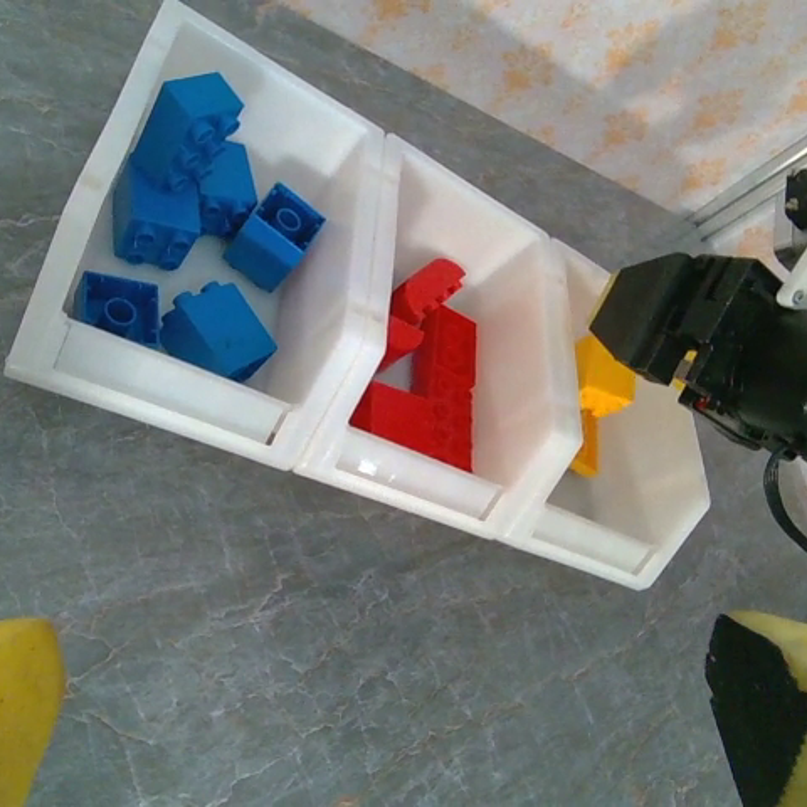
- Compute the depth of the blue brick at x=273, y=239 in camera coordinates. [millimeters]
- 323 millimeters
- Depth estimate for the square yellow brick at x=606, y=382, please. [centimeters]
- 41.0 centimeters
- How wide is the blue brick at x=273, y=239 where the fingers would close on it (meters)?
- 0.032 meters
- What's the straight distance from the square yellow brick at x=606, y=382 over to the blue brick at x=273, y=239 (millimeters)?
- 222 millimeters
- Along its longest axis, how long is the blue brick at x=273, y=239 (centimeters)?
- 4.9 centimeters
